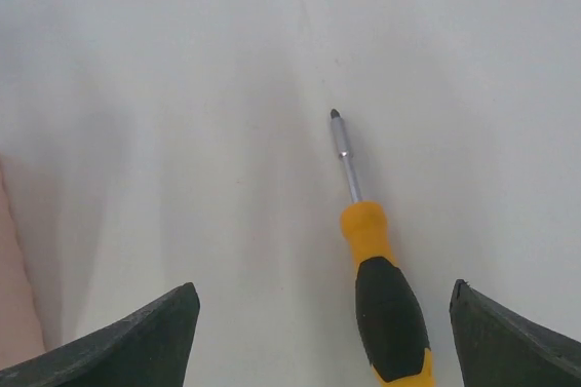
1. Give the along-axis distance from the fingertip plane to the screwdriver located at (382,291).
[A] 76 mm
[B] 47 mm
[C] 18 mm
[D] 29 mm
D
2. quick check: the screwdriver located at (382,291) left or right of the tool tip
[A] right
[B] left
A
